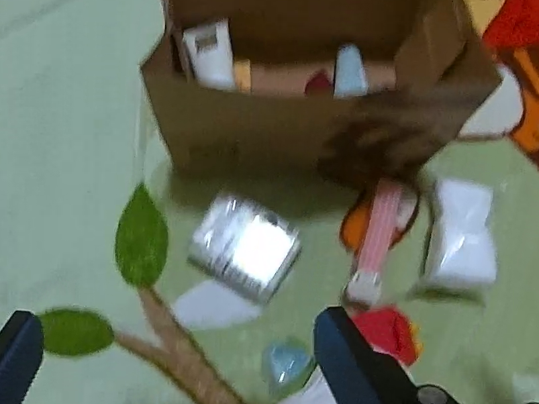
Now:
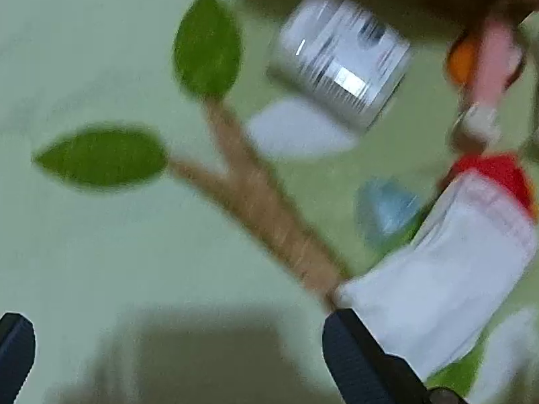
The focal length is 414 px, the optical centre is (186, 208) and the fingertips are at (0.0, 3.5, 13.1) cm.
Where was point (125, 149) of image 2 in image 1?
[82, 327]
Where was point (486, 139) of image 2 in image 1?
[367, 301]
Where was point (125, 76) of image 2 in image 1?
[78, 268]
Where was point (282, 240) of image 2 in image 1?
[203, 392]
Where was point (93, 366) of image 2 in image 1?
out of view
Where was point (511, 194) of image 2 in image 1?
[386, 344]
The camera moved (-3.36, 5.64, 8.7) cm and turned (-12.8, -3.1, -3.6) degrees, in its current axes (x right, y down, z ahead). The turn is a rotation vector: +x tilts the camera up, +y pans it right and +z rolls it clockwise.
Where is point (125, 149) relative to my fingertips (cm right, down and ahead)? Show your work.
Match in image 1: (82, 327)
Lens distortion: too large to triangulate
Depth ≈ 26.8 cm
Right of the camera = (x - centre x) · depth / focal length = (125 - 186) · 26.8 / 414 = -3.9 cm
Down from the camera = (y - centre y) · depth / focal length = (149 - 208) · 26.8 / 414 = -3.8 cm
Offset = (right, down, depth) - fingertips = (-3.9, -3.8, 26.8) - (0.0, 3.5, 13.1) = (-3.9, -7.3, 13.7) cm
Between the fingers? no
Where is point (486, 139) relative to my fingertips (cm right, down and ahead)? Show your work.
Match in image 1: (367, 301)
Lens distortion: too large to triangulate
Depth ≈ 19.8 cm
Right of the camera ≈ 18.1 cm
Down from the camera ≈ -4.1 cm
Offset = (right, down, depth) - fingertips = (18.1, -4.1, 19.8) - (0.0, 3.5, 13.1) = (18.1, -7.6, 6.7) cm
Between the fingers? no
